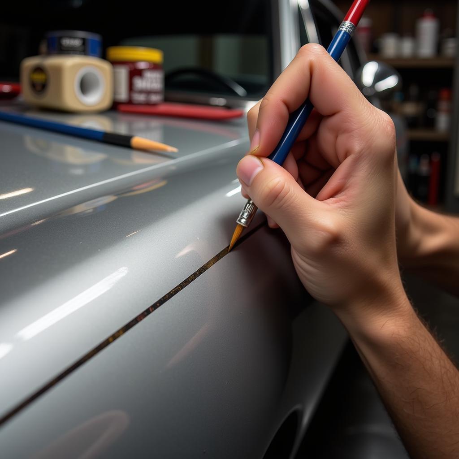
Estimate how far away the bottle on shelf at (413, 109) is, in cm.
316.2
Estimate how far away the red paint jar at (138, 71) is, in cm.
101.4
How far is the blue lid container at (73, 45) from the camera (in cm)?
97.1
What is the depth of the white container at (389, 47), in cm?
309.6
